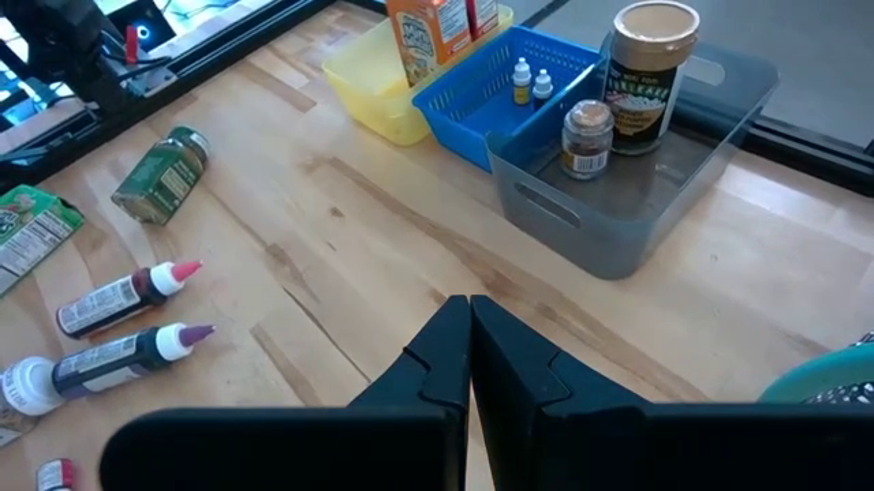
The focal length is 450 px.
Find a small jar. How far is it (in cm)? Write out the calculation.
Pixel: (587, 134)
Endpoints: (583, 179), (591, 99)
Size in pixels = √((591 - 583)² + (179 - 99)²) = 80 px
True size ≈ 6.7 cm
Distance from the camera = focal length × true size / size in pixels = 450 × 6.7 / 80 = 37.7 cm
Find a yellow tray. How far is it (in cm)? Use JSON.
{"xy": [362, 68], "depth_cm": 50.6}
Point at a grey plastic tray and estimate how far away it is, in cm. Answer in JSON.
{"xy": [602, 218], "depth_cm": 27.5}
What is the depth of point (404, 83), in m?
0.534
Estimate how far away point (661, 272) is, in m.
0.333
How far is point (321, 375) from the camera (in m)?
0.334
